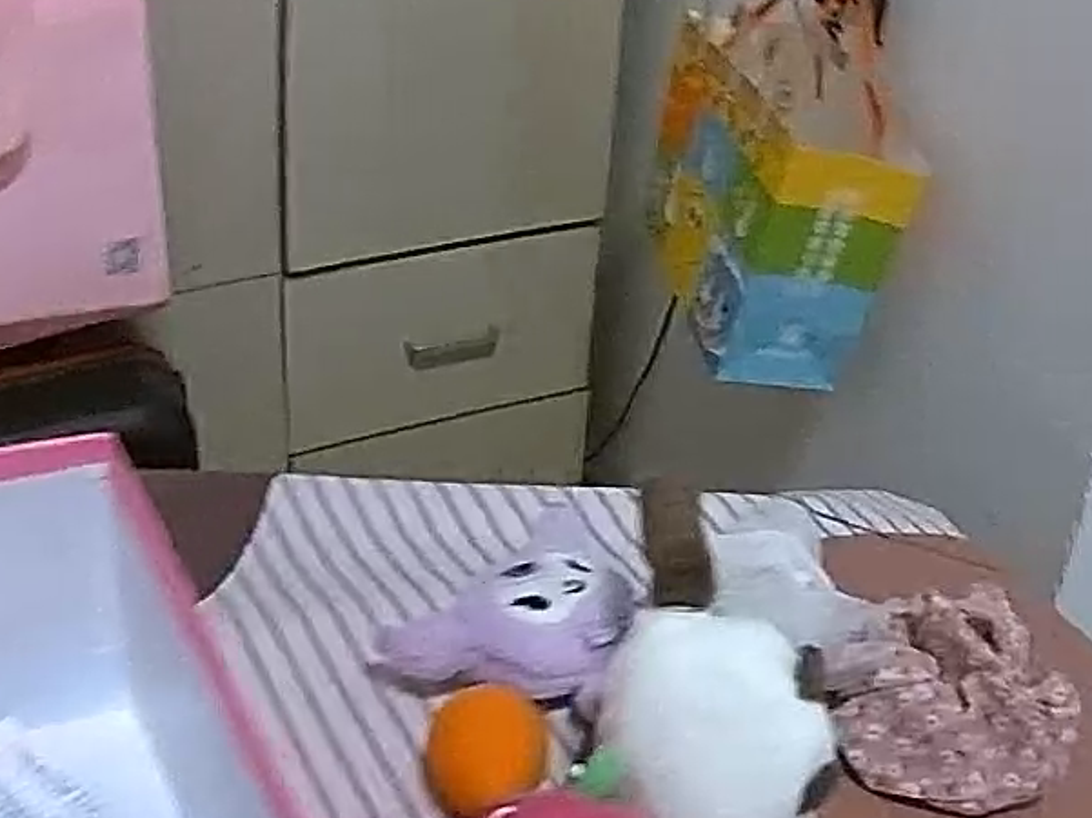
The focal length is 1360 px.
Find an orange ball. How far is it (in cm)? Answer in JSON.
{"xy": [489, 753], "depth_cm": 41.3}
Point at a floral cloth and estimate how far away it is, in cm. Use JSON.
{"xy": [958, 713], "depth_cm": 46.4}
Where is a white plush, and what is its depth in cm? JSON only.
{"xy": [724, 760], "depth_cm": 38.6}
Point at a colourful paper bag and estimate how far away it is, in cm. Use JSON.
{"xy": [776, 239], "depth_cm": 93.4}
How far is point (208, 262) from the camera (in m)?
1.12
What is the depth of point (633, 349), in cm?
143.1
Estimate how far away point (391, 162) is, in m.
1.18
